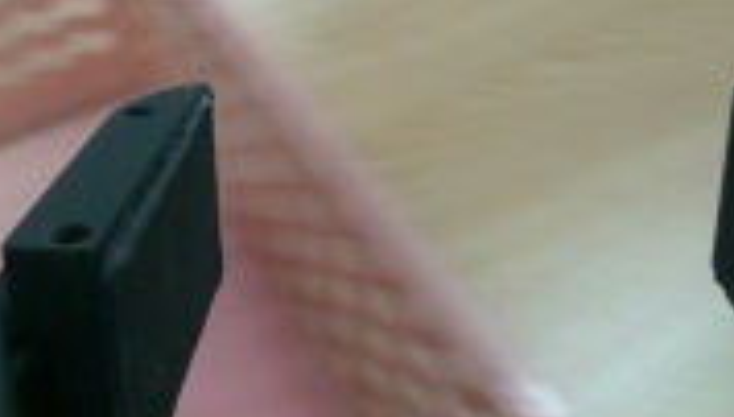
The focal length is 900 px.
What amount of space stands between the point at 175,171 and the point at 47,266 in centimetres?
1.8

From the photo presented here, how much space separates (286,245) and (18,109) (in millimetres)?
121

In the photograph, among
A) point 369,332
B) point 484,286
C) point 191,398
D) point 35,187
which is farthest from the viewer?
point 35,187

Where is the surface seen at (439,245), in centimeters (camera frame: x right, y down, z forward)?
(2.2, 1.1, 27.8)

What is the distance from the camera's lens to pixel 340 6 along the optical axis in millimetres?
346

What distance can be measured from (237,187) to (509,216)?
86 mm

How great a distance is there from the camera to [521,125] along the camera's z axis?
307 mm

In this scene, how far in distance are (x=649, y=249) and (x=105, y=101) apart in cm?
18.9

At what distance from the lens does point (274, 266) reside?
26.1 cm

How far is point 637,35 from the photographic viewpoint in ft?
1.097

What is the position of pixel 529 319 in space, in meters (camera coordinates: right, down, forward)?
(0.047, 0.031, 0.263)

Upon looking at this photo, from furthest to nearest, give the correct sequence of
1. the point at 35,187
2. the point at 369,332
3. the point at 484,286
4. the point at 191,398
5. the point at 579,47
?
1. the point at 579,47
2. the point at 35,187
3. the point at 484,286
4. the point at 191,398
5. the point at 369,332

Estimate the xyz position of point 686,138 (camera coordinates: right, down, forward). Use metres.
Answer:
(0.110, -0.024, 0.303)

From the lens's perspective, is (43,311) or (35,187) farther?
(35,187)

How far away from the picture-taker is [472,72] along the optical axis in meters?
0.323

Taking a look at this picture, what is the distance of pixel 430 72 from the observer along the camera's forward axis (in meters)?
0.323

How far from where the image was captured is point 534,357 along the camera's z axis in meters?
0.256

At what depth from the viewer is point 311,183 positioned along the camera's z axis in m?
0.206

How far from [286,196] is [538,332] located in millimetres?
86

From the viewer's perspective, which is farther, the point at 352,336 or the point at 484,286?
the point at 484,286

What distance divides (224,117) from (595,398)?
0.416 feet

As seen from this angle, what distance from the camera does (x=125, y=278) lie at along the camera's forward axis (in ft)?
0.242

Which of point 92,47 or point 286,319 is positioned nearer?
point 286,319
